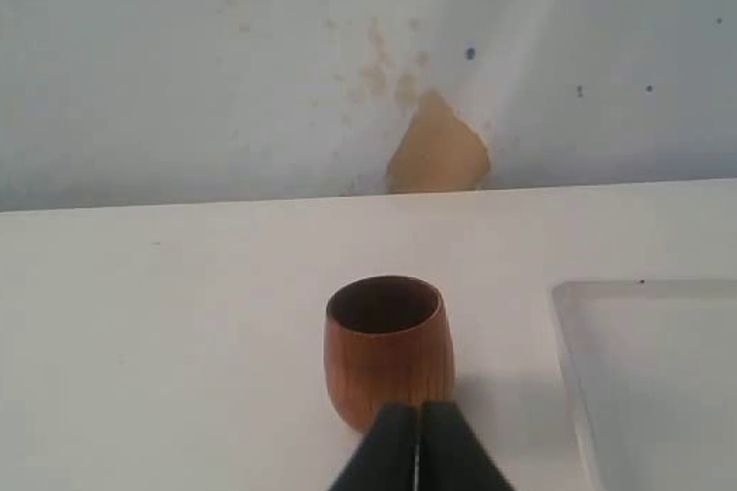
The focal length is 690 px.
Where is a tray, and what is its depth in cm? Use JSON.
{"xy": [719, 398], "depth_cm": 42.4}
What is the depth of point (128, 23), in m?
0.70
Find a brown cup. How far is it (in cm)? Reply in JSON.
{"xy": [388, 346], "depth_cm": 36.0}
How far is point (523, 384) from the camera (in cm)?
44.6
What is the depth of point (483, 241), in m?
0.64
